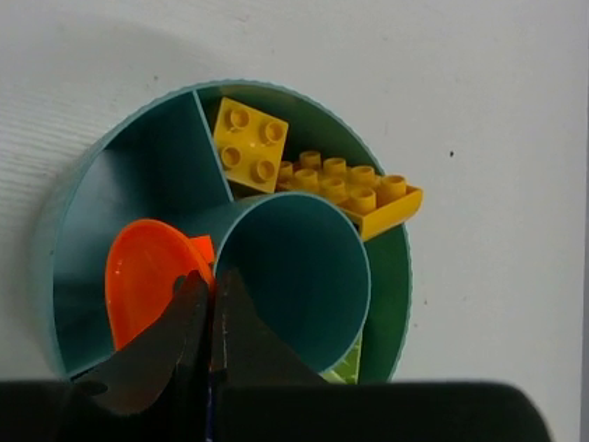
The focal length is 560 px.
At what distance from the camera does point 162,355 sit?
86 mm

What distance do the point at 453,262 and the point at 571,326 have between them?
0.141 m

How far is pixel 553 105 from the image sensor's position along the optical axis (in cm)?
46.9

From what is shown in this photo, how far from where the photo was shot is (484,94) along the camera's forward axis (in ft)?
1.387

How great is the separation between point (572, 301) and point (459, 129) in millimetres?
178

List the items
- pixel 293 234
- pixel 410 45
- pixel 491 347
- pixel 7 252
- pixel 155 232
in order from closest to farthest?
pixel 155 232
pixel 293 234
pixel 7 252
pixel 410 45
pixel 491 347

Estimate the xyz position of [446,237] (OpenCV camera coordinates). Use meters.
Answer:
(0.104, 0.011, 0.392)

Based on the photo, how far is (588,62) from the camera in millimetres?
500

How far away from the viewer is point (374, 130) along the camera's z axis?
361 millimetres

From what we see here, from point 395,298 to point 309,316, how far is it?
4.9cm

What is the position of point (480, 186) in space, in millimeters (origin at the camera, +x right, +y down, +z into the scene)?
(133, -25, 414)

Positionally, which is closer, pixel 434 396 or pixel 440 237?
pixel 434 396

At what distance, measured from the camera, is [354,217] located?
0.200 metres

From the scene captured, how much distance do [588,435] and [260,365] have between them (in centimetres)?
50.2

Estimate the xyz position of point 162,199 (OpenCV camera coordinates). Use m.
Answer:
(-0.057, -0.009, 0.236)

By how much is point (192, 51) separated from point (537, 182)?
0.976 ft

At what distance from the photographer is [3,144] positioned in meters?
0.239

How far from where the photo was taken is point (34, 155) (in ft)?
0.807

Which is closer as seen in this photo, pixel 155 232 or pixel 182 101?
pixel 155 232

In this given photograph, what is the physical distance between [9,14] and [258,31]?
0.135 meters

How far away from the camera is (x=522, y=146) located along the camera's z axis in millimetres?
443

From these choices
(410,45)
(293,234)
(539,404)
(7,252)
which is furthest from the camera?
(539,404)

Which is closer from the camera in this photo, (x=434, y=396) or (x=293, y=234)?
(x=434, y=396)
